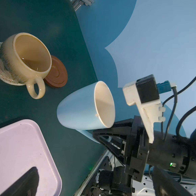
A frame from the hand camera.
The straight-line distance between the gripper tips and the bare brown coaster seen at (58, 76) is 36.1 centimetres.
